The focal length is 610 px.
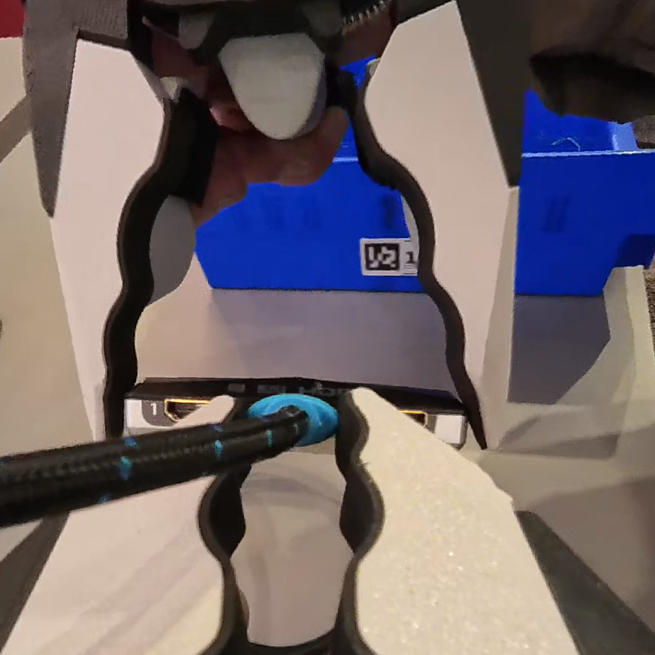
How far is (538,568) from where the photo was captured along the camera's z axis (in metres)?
0.079

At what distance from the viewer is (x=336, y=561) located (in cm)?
29.0

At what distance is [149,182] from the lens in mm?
156

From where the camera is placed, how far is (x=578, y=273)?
0.401 meters

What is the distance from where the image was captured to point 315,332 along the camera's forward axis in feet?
1.357

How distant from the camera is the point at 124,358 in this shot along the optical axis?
0.164m

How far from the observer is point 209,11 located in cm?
15.0
